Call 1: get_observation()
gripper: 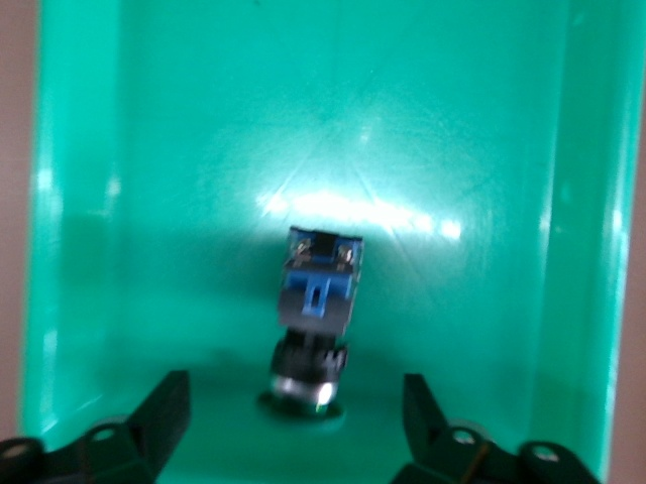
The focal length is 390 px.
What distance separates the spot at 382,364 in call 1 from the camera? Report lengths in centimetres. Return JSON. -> {"result_cm": 18.8}
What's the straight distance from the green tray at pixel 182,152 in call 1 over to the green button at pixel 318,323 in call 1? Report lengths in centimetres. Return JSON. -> {"result_cm": 10.7}
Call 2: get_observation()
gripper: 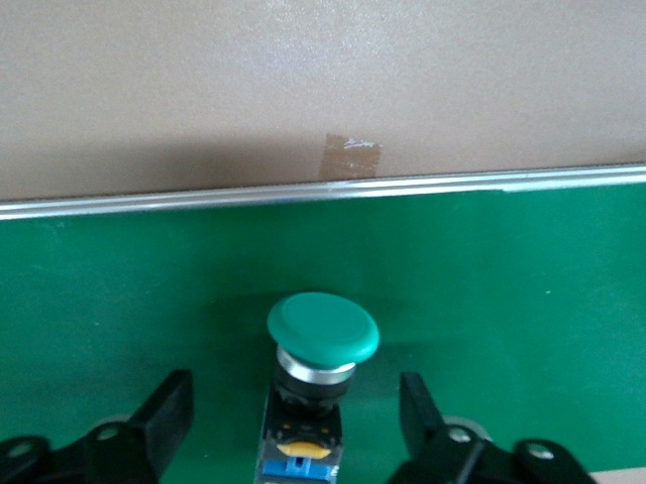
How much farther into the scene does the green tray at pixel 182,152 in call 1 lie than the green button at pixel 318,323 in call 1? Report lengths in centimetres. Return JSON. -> {"result_cm": 3.6}
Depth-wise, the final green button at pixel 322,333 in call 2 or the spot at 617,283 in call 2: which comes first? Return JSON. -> {"result": "final green button at pixel 322,333 in call 2"}
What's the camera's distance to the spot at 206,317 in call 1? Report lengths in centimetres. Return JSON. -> {"result_cm": 19.0}
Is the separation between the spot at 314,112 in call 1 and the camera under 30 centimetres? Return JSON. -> {"result": true}
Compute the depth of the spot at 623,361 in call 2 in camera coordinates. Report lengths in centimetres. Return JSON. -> {"result_cm": 17.5}
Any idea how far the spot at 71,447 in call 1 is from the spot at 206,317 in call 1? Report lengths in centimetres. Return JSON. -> {"result_cm": 8.7}
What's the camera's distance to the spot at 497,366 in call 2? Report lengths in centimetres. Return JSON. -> {"result_cm": 17.0}
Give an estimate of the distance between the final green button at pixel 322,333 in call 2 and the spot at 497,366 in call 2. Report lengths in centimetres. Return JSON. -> {"result_cm": 8.7}
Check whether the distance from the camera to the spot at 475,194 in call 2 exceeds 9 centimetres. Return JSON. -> {"result": true}
